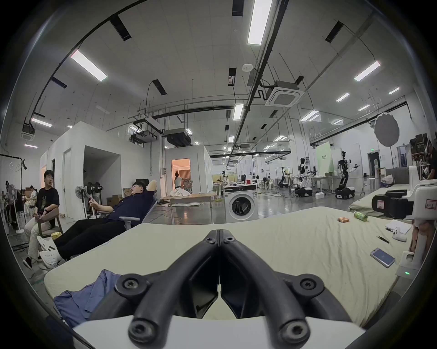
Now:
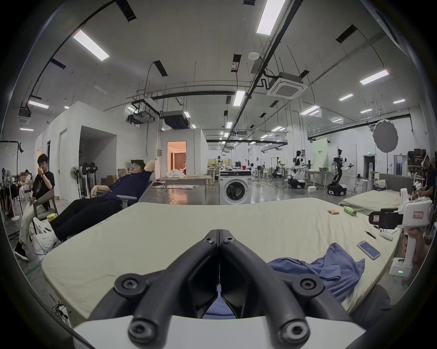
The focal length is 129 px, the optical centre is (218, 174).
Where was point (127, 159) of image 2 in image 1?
[132, 178]
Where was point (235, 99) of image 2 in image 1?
[234, 113]
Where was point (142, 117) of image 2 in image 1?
[145, 137]
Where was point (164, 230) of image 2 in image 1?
[166, 252]
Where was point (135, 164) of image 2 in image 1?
[135, 185]
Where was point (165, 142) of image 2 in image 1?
[169, 161]
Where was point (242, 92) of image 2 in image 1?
[241, 105]
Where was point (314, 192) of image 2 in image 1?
[322, 198]
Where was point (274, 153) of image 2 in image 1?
[279, 163]
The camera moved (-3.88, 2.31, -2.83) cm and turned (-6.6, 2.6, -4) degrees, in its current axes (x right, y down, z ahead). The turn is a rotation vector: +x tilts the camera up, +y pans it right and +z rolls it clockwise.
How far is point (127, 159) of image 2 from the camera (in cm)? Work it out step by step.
Same point in image 1: (132, 178)
Lens distortion: too large to triangulate
Depth by eye ≈ 498.7 cm
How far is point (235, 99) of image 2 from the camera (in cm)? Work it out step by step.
Same point in image 1: (234, 113)
Lens distortion: too large to triangulate
Depth by eye ≈ 429.1 cm
